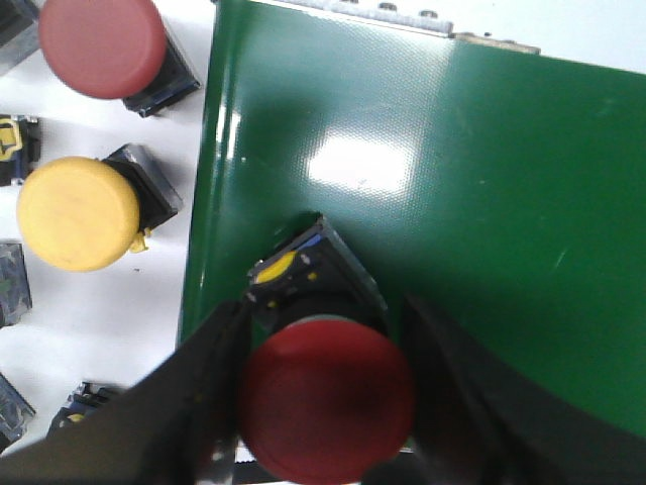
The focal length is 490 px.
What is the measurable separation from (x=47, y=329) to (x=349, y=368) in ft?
0.658

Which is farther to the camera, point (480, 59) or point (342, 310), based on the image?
point (480, 59)

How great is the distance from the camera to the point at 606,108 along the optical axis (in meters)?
0.178

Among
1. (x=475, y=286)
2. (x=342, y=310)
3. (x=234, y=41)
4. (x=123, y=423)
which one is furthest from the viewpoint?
(x=475, y=286)

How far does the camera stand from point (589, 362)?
193 millimetres

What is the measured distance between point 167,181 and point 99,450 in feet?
0.597

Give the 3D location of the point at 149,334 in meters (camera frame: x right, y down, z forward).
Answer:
(-0.086, 0.057, 0.247)

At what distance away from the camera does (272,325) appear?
14.6 centimetres

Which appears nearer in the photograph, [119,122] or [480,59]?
[480,59]

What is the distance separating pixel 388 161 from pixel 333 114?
0.025 m

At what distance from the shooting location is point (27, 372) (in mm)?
245

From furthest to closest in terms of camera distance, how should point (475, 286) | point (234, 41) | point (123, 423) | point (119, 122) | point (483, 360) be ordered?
point (119, 122) > point (475, 286) > point (234, 41) > point (483, 360) > point (123, 423)

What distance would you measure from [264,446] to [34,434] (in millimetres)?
210

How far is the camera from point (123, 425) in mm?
68

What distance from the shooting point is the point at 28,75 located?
22.5 centimetres

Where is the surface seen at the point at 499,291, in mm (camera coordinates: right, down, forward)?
(65, 27, 186)

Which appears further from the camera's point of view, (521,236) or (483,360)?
(521,236)

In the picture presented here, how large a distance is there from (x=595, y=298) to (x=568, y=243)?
25 millimetres

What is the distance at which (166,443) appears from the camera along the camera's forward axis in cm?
6.5

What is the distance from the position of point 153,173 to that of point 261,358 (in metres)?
0.137

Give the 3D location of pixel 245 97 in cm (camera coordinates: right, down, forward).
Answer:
(-2.6, -4.1, 16.7)

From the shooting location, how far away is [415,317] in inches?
4.65

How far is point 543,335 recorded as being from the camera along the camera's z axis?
0.190 meters
